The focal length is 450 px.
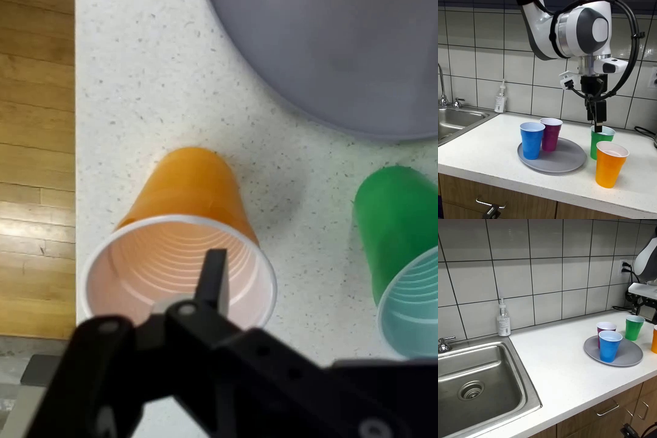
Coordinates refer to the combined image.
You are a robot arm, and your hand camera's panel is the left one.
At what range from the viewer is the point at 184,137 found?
0.973ft

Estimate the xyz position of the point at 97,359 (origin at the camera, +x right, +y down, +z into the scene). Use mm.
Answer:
(-26, 31, 100)

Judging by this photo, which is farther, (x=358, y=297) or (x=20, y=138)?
(x=20, y=138)

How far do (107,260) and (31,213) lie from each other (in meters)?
1.18

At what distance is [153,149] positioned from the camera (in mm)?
301

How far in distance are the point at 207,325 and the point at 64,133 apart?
1178 millimetres

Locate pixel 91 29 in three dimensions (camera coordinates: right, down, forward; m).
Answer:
(-0.073, -0.109, 0.266)

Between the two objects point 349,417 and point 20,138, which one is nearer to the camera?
point 349,417

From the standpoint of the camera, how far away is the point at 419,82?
0.873ft

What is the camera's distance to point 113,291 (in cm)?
23.6

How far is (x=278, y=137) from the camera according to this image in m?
0.29

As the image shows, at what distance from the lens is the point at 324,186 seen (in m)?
0.31

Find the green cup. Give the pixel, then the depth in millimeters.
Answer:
[412, 245], 216 millimeters

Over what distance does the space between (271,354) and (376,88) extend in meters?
0.23

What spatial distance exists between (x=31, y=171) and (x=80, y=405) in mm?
1267

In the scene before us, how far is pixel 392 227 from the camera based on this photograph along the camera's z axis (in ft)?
0.79

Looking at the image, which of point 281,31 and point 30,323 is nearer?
point 281,31

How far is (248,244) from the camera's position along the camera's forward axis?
7.84 inches
